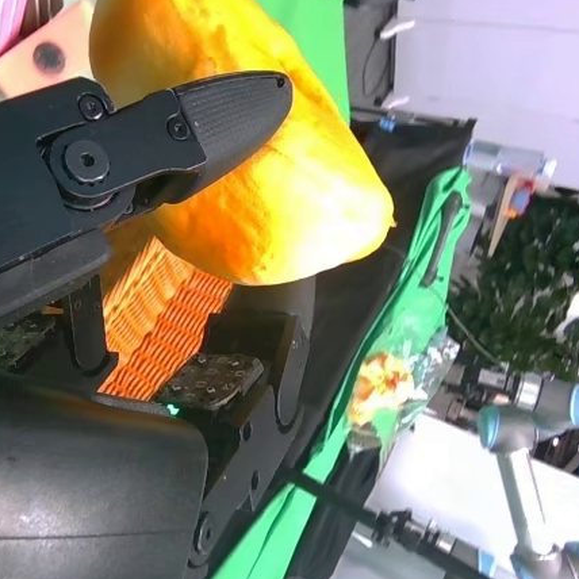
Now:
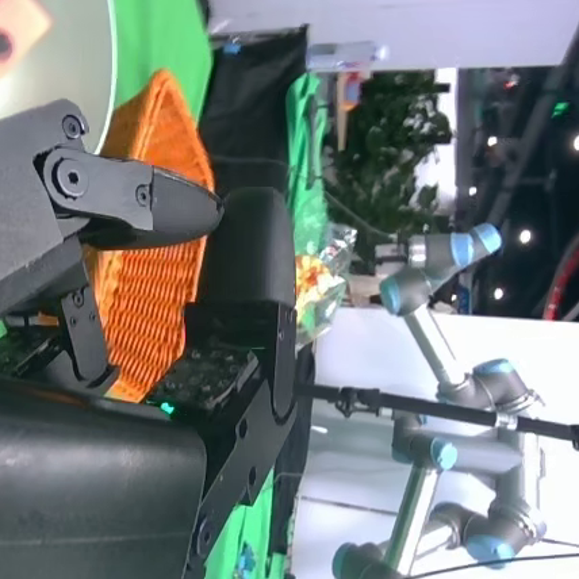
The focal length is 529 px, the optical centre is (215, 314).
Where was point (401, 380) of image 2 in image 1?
[474, 522]
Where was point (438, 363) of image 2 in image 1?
[523, 520]
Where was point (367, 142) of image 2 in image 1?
[524, 254]
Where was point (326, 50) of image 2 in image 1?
[489, 150]
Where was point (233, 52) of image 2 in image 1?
[388, 128]
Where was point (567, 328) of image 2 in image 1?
out of view
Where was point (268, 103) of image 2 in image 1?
[409, 187]
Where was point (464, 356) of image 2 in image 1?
[558, 524]
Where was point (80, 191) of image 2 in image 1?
moved
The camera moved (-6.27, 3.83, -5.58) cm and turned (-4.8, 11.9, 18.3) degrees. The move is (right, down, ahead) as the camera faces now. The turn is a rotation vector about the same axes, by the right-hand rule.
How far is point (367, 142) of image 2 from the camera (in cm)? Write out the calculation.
Same point in image 1: (524, 254)
Lens distortion: small
With the camera's turn undone = (524, 254) rotated by (4.8, -11.9, -18.3) degrees = (359, 145)
Disparity in x = 359 - 367 = -8 px, too small to triangulate
Depth by eye ≈ 426.2 cm
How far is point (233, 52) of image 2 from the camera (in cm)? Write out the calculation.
Same point in image 1: (388, 128)
Lens distortion: small
With the camera's turn undone = (388, 128) rotated by (4.8, -11.9, -18.3) degrees = (205, 56)
Disparity in x = 205 - 233 = -28 px
Pixels from centre = 205 - 215 = -10 px
Depth = (focal length · move right - pixels from centre · move ahead) / disparity = (529 · (-6.27) - (-10) · (-5.58)) / (-28) = (-3316.83 - 55.8) / (-28) = -3372.63 / (-28) = 120.5 cm
